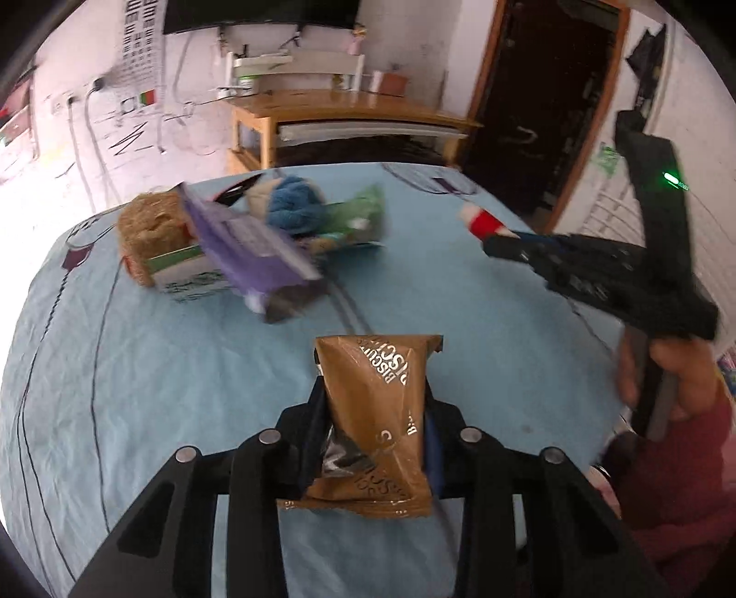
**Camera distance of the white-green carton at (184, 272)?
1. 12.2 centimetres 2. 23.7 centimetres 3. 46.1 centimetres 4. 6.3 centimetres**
1

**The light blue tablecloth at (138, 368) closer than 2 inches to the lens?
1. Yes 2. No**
2

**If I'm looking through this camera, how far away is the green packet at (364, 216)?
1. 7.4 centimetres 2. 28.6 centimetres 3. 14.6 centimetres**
3

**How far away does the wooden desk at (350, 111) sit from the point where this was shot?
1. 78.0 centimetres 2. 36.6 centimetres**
1

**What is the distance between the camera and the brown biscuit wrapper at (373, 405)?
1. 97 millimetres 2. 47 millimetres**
1

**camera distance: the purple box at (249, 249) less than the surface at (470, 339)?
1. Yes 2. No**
1

